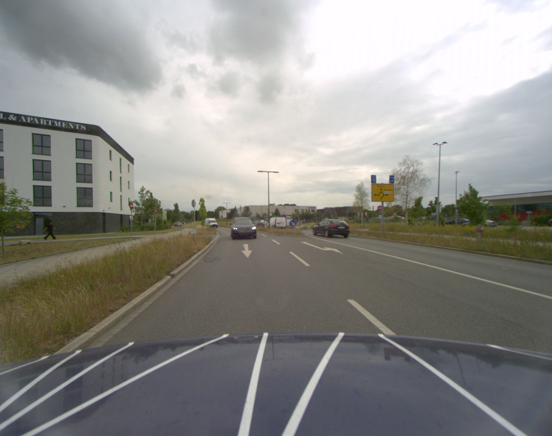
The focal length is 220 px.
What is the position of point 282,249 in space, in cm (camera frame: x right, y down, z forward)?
(31, 165, 1151)

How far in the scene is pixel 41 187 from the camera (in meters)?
26.5

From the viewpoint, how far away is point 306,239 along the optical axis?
16864 mm

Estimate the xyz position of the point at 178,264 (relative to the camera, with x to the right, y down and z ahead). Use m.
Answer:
(-3.32, 1.58, 7.41)

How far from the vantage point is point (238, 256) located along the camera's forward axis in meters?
9.61

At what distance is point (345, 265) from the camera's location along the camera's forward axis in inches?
296

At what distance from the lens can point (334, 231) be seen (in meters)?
16.6

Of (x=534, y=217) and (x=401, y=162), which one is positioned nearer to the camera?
(x=401, y=162)

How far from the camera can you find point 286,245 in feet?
42.9

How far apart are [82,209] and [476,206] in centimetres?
4494

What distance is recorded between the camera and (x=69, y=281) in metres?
5.30

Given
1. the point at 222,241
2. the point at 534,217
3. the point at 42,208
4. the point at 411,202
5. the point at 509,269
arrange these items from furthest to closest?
the point at 534,217, the point at 42,208, the point at 411,202, the point at 222,241, the point at 509,269

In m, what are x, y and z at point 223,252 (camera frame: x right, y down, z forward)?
(-2.60, 1.71, 10.86)

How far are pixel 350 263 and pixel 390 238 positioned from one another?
9.14 meters

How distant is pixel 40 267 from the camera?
7.17 m

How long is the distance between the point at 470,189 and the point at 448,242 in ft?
54.5

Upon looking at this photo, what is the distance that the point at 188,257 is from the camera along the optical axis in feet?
29.2

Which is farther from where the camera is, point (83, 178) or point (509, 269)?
point (83, 178)

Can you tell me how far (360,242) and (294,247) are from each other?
5.11 metres

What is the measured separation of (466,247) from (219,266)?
10806 mm

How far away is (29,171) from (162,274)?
34.2 metres

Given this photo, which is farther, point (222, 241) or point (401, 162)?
point (401, 162)

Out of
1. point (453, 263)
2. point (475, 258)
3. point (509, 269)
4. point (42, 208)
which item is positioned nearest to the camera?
point (509, 269)
